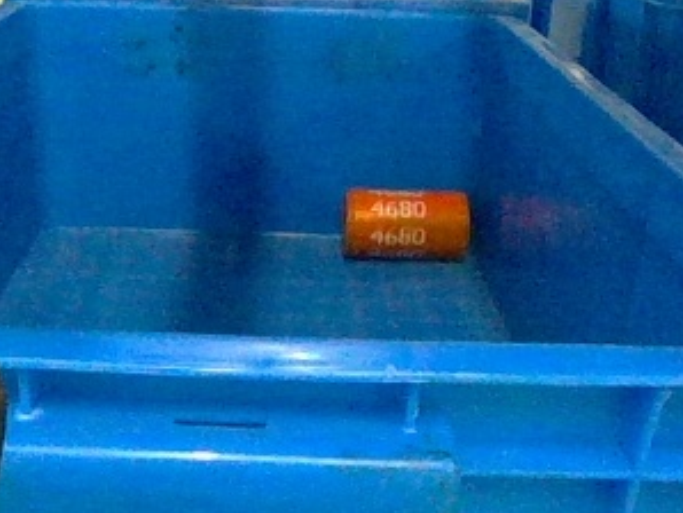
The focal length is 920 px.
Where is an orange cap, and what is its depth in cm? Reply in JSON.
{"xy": [422, 225], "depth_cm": 58.1}
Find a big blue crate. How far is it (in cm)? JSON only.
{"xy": [626, 8], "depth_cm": 68.9}
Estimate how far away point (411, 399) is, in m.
0.20
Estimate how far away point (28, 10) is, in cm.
57.9
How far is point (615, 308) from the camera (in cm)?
35.5
